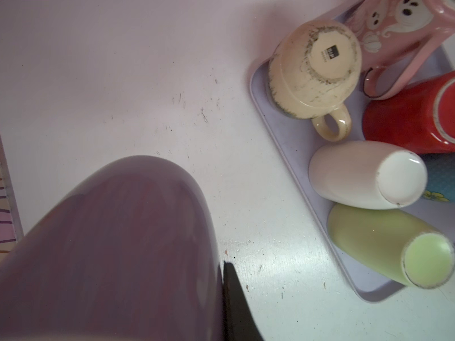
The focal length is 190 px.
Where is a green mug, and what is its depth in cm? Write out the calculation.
Pixel: (386, 238)
Opposite edges: (376, 271), (406, 212)
Apparent size = √((406 − 376)² + (271 − 212)²) = 66 px
Physical size ≈ 7.1 cm
Depth = focal length × physical size ÷ apparent size = 190 × 7.1 ÷ 66 = 20.4 cm
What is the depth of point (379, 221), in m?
0.221
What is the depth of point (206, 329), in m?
0.062
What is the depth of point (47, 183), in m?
0.291
